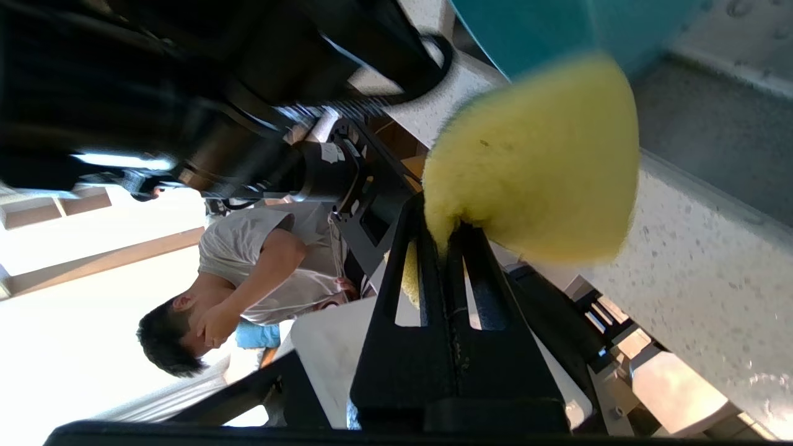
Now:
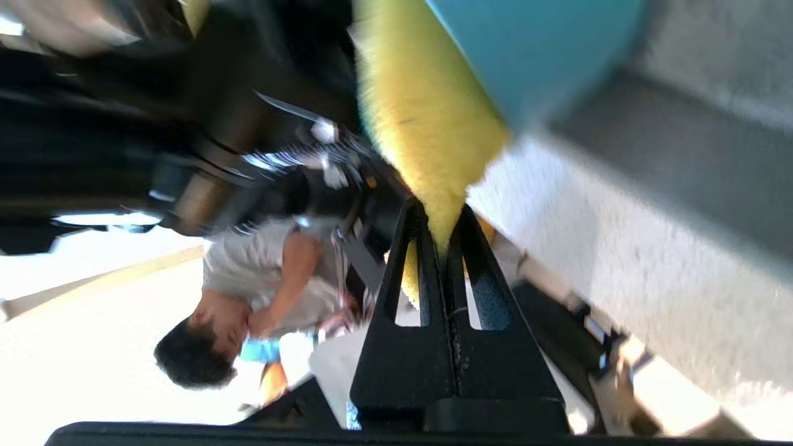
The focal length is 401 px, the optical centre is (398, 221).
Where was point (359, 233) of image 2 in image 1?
[356, 212]
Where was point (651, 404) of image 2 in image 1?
[650, 400]
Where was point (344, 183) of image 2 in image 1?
[343, 160]
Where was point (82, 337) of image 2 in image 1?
[84, 316]
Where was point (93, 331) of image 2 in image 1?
[95, 309]
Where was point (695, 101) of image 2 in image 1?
[715, 78]
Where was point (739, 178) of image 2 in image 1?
[762, 154]
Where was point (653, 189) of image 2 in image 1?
[668, 162]
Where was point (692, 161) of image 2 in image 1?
[710, 136]
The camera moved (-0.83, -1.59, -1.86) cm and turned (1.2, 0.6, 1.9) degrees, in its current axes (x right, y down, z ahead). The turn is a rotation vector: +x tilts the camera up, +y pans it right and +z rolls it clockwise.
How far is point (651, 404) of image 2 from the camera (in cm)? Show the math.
Same point in image 1: (650, 400)
Lens distortion: small
With the camera's turn undone = (650, 400) rotated by (-1.2, -0.6, -1.9) degrees = (652, 400)
Disparity in y = 400 - 404 = -4 px, too small to triangulate
Depth by eye ~ 98.7 cm
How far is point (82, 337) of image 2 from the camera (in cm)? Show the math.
Same point in image 1: (84, 316)
Lens distortion: small
With the camera's turn undone = (84, 316) rotated by (-1.2, -0.6, -1.9) degrees = (79, 336)
Disparity in x = 79 - 82 = -3 px, too small to triangulate
Depth by eye ~ 296.7 cm
